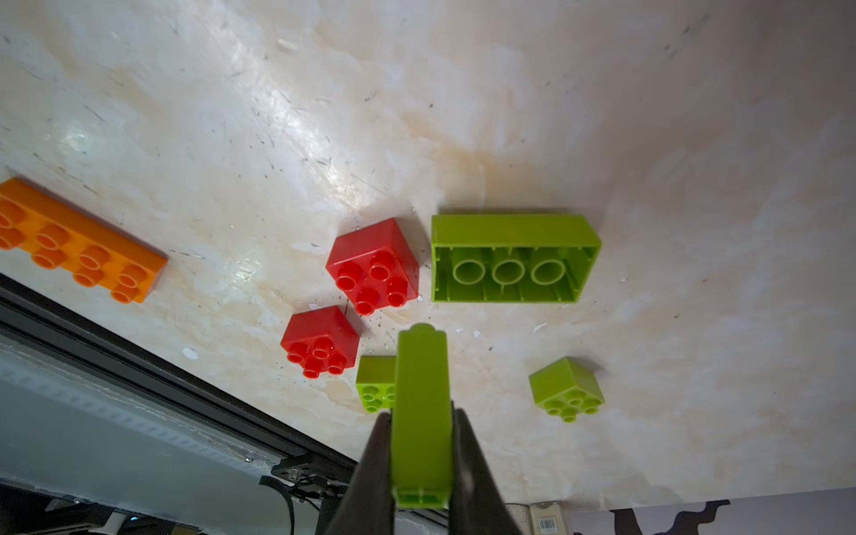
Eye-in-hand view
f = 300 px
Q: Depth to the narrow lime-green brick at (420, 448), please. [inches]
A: 3
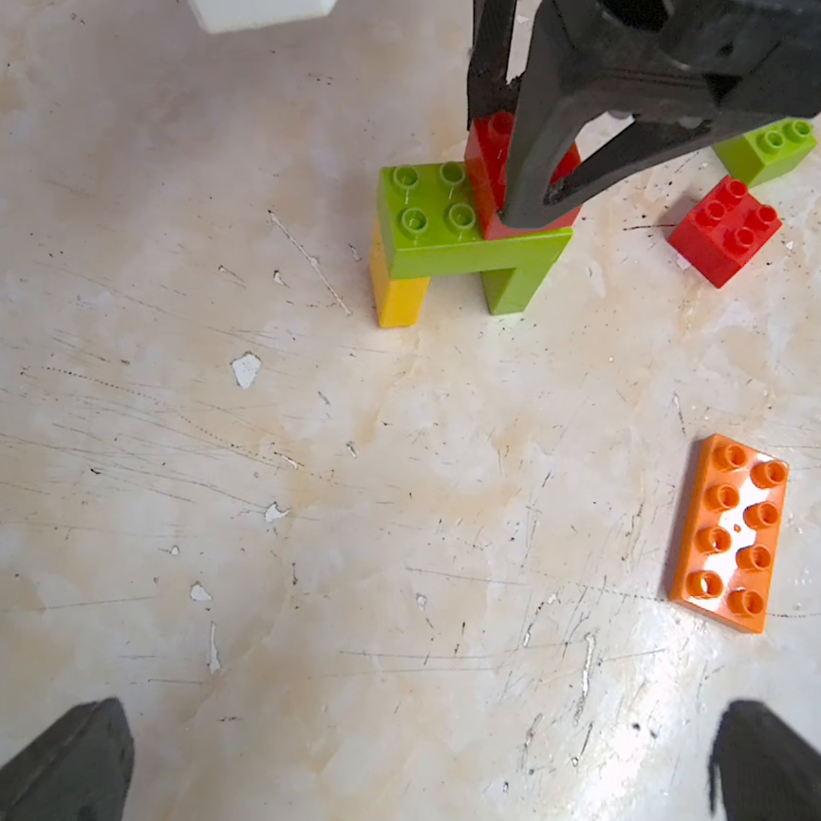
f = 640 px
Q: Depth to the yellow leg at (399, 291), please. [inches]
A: 9
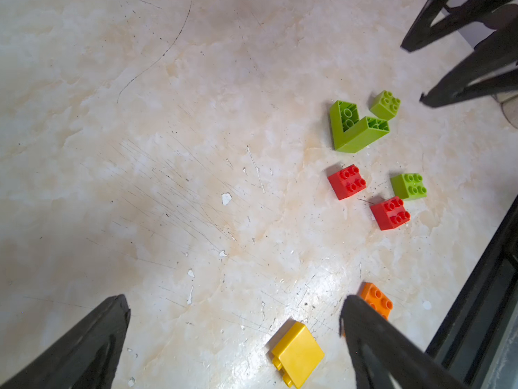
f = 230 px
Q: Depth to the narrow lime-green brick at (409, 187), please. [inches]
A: 12
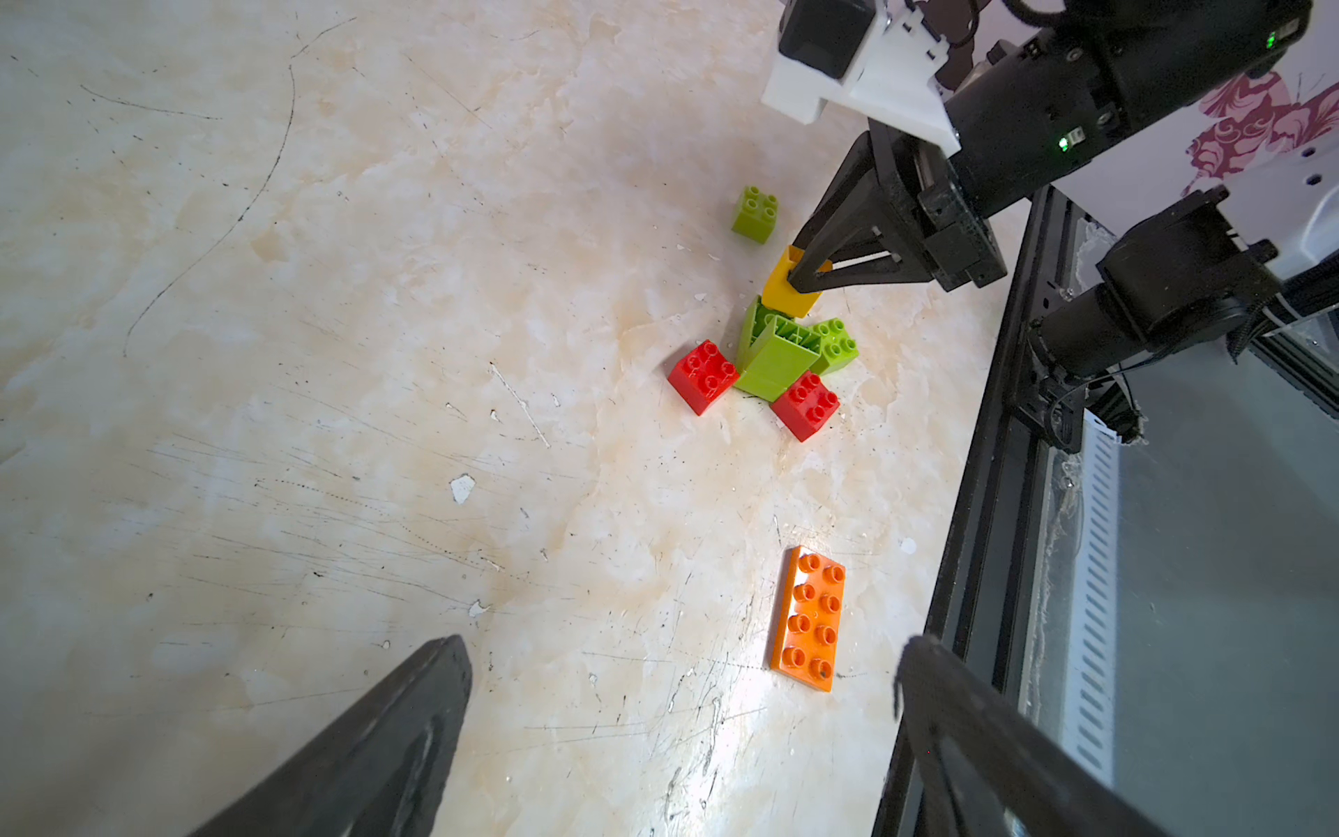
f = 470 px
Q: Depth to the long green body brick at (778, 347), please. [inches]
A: 11
